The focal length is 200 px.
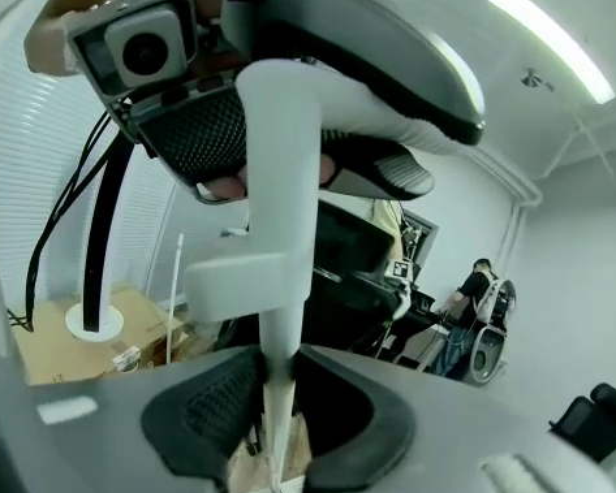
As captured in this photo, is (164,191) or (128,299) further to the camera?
(164,191)

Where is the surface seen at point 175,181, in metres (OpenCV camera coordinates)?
(-0.806, -0.409, 1.011)

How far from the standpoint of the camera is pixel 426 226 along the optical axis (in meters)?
2.581

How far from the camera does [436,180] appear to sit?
237.8 centimetres

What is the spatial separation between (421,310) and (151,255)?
2.017 metres

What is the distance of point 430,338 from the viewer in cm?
240.7

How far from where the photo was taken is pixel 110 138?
509 millimetres

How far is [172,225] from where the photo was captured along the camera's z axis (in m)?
1.153

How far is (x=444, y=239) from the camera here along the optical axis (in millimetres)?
2403

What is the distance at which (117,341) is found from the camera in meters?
0.513

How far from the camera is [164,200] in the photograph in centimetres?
99.3

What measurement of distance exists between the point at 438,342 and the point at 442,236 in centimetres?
134.4

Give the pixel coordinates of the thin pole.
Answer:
[276,423]

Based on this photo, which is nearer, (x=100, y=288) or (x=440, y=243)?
(x=100, y=288)

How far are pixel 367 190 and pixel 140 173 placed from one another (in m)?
1.124

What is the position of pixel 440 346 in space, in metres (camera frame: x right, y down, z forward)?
(1.387, 1.006, 1.744)

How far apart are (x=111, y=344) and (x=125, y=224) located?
0.618m

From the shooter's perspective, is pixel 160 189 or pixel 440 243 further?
pixel 440 243
